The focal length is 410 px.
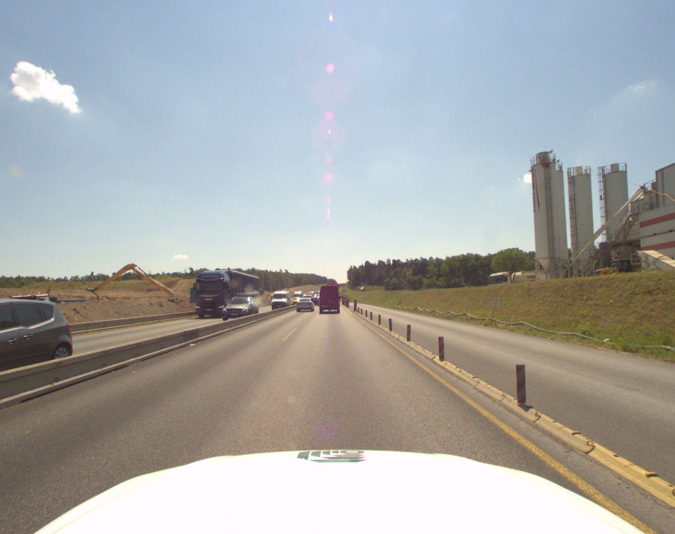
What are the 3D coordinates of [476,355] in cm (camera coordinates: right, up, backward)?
(349, -222, -1030)

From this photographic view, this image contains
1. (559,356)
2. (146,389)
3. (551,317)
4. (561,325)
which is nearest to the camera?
(146,389)

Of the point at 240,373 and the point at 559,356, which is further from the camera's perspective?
the point at 559,356

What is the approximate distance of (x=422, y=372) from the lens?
809 cm

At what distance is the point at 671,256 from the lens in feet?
121

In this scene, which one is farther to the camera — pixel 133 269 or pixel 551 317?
pixel 133 269

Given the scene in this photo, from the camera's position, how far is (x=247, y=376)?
7.86m

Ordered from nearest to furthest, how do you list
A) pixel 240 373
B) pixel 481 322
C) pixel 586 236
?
pixel 240 373, pixel 481 322, pixel 586 236

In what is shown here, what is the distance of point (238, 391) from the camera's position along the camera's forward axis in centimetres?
653

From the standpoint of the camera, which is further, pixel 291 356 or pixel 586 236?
pixel 586 236

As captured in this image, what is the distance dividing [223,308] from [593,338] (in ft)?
87.3

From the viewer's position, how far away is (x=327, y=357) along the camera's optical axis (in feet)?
34.1

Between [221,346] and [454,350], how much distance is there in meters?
7.10

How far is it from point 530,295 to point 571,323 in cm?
771

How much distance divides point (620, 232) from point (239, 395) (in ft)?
220

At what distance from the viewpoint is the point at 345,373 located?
8015 mm

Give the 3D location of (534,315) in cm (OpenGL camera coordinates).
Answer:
(1095, -274, -2321)

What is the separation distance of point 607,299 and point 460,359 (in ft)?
44.5

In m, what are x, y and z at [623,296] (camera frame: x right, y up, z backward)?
(12.70, -1.32, -18.62)

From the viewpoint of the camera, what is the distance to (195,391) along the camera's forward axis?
6532mm

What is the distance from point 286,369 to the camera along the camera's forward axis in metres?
8.58

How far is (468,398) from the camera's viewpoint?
19.8 ft

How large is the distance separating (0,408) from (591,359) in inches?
453
